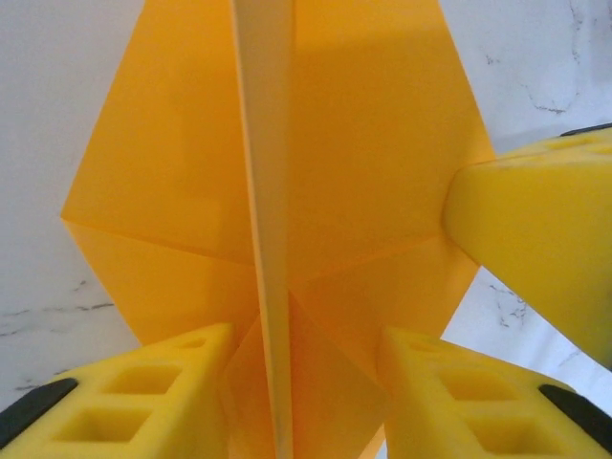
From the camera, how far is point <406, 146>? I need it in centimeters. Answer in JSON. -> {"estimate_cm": 9.0}
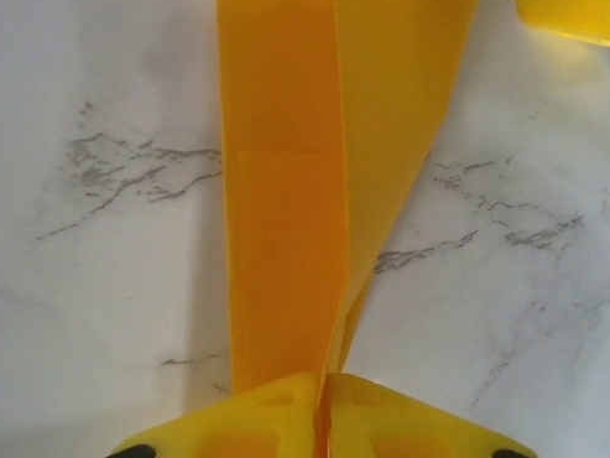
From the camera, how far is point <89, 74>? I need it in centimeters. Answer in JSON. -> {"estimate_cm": 8.0}
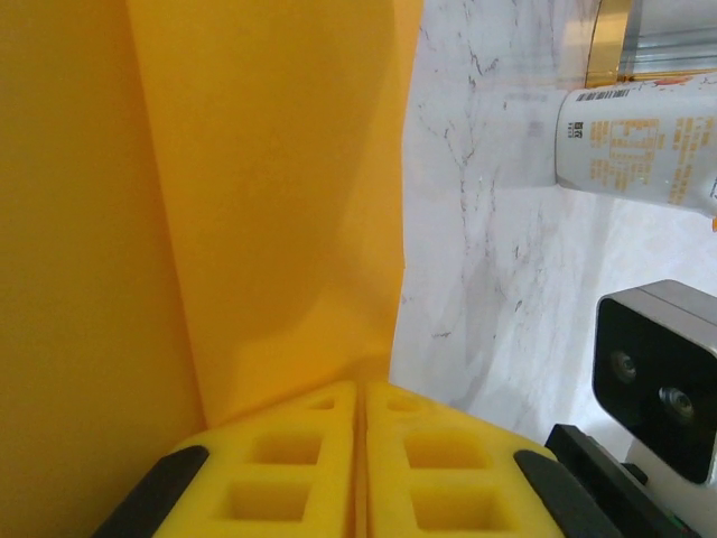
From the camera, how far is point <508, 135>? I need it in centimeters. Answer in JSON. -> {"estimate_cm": 18.4}
